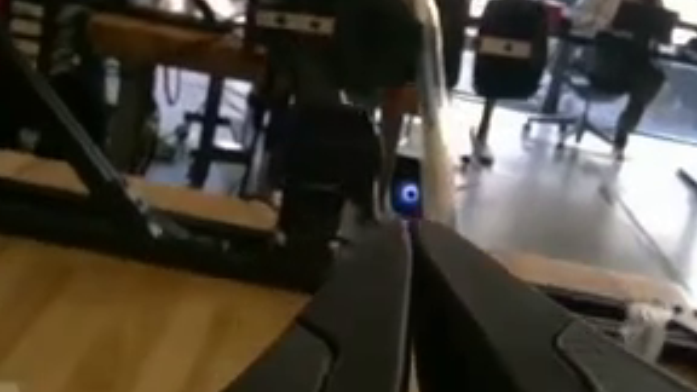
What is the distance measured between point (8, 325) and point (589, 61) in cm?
381.3

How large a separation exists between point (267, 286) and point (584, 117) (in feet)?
12.13

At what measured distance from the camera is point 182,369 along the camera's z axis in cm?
53.6

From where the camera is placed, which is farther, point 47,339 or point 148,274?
point 148,274

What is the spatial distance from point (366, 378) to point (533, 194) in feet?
12.08

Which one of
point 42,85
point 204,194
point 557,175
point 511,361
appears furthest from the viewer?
point 557,175

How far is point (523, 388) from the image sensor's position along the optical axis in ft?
0.21

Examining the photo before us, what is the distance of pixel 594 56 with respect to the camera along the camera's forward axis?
395.8 cm

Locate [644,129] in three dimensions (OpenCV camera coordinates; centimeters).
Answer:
(159.0, -36.1, 420.9)

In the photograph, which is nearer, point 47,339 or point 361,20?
point 361,20

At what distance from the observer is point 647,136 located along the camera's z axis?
13.869ft

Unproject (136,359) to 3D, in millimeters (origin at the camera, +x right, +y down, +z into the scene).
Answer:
(-142, 108, 538)

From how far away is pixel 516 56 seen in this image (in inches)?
19.10

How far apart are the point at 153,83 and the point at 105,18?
18.7cm

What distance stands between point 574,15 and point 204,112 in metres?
2.06

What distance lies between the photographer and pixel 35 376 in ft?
1.63

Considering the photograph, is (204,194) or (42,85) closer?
(42,85)

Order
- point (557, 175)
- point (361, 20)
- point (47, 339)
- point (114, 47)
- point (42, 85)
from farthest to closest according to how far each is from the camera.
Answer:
point (557, 175), point (114, 47), point (42, 85), point (47, 339), point (361, 20)

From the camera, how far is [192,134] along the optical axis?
294.4 cm

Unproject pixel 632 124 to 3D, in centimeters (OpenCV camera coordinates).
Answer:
(146.9, -37.3, 405.3)

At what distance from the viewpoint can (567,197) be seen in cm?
370.6

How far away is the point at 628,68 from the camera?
3.94 meters
